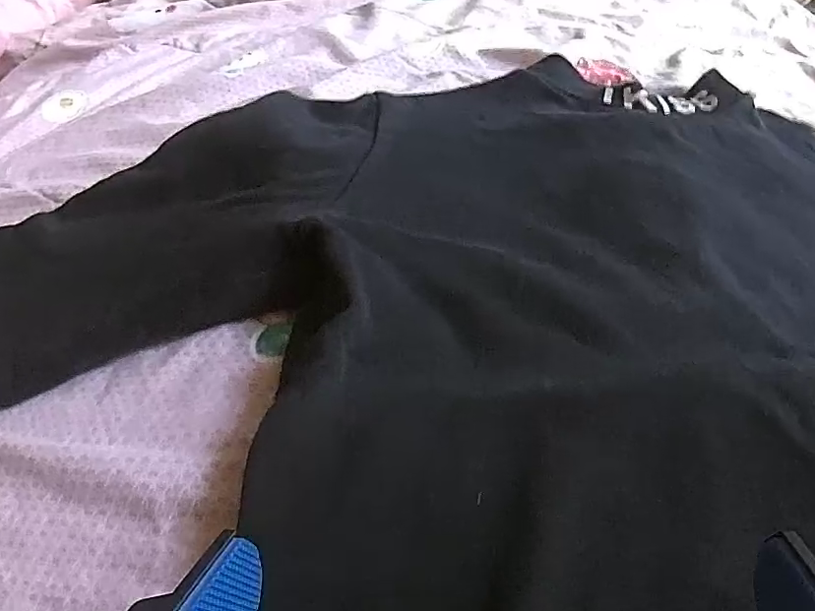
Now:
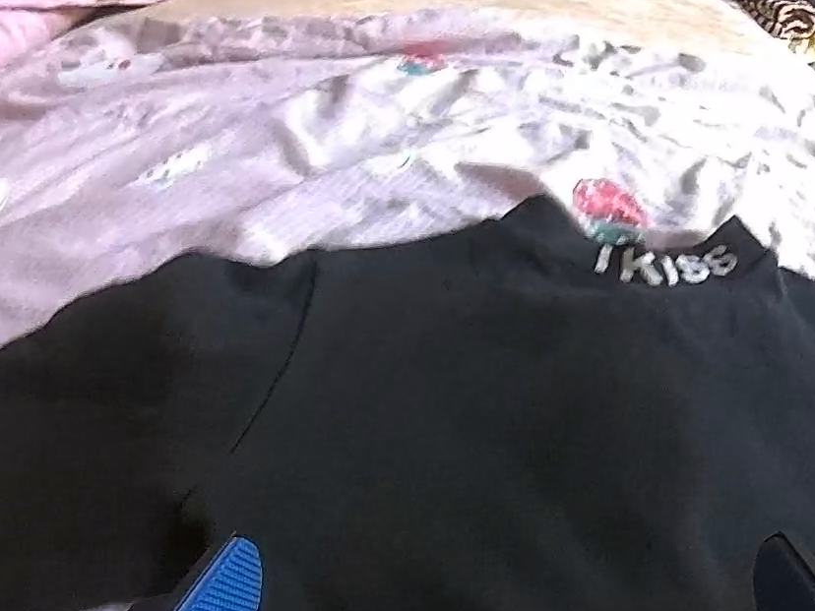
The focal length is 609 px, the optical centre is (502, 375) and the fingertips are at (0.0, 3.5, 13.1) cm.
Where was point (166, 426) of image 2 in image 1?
[273, 197]
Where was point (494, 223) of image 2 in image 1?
[518, 73]
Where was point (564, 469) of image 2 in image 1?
[596, 213]
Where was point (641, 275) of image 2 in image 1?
[640, 105]
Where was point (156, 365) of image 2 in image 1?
[262, 162]
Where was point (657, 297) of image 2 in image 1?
[654, 118]
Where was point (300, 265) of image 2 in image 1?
[367, 102]
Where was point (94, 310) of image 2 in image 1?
[199, 137]
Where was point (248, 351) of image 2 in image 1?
[334, 151]
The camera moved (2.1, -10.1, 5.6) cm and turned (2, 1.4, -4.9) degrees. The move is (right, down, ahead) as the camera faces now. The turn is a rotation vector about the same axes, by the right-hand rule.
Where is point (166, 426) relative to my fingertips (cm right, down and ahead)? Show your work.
Match in image 1: (273, 197)
Lens distortion: too large to triangulate
Estimated depth ≈ 20.2 cm
Right of the camera ≈ -12.5 cm
Down from the camera ≈ 1.9 cm
Offset = (right, down, depth) - fingertips = (-12.5, 1.9, 20.2) - (0.0, 3.5, 13.1) = (-12.5, -1.6, 7.1) cm
If I closed now, would that point be between the fingertips? no
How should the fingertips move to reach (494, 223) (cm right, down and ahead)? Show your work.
Match in image 1: (518, 73)
Lens distortion: too large to triangulate
Estimated depth ≈ 31.1 cm
Right of the camera = (x - centre x) · depth / focal length = (494 - 502) · 31.1 / 609 = -0.4 cm
Down from the camera = (y - centre y) · depth / focal length = (223 - 375) · 31.1 / 609 = -7.8 cm
Offset = (right, down, depth) - fingertips = (-0.4, -7.8, 31.1) - (0.0, 3.5, 13.1) = (-0.4, -11.3, 18.0) cm
If I closed now, would that point be between the fingertips? no
